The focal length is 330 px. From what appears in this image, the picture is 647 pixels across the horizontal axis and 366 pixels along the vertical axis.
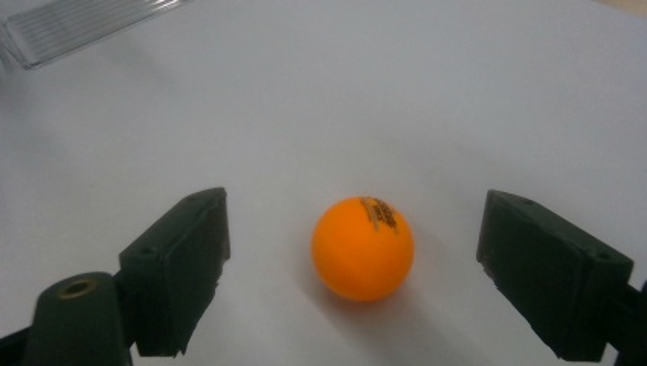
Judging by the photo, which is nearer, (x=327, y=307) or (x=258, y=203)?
(x=327, y=307)

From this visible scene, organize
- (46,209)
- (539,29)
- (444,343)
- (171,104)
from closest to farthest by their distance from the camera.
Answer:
(444,343)
(46,209)
(171,104)
(539,29)

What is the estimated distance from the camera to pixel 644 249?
0.481 ft

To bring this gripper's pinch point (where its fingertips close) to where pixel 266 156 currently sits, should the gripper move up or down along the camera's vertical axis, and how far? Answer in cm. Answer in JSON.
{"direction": "up", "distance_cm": 2.4}

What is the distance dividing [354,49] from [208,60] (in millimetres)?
107

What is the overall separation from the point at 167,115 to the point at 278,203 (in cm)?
10.3

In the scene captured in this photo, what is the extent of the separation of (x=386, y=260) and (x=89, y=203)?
0.528 feet

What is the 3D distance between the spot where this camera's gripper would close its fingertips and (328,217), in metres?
0.016

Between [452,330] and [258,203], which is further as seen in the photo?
[258,203]

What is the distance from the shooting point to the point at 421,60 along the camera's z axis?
0.228 m

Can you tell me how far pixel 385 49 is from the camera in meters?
0.237

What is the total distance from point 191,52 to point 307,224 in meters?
0.173

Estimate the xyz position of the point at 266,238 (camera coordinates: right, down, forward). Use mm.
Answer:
(-27, 26, 160)

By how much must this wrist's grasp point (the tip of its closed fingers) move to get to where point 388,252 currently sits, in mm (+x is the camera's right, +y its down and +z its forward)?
(14, 15, 2)

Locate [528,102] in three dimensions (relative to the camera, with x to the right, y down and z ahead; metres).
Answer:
(0.126, -0.049, 0.200)

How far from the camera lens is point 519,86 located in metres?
0.208

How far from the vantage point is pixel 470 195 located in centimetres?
16.6

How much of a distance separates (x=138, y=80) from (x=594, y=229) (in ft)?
0.939

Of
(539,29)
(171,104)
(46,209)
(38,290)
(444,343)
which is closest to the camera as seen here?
(444,343)

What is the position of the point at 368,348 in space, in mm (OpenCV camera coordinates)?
(18, 65, 131)

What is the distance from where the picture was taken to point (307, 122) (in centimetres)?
20.1

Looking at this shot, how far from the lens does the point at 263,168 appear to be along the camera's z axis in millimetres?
183

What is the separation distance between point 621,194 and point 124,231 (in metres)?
0.248

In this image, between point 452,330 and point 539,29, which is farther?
point 539,29

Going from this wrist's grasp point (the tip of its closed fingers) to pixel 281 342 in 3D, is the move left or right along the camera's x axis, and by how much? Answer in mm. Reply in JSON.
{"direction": "left", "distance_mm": 25}

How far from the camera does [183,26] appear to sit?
27.0 cm

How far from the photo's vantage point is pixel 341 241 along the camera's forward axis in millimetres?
118
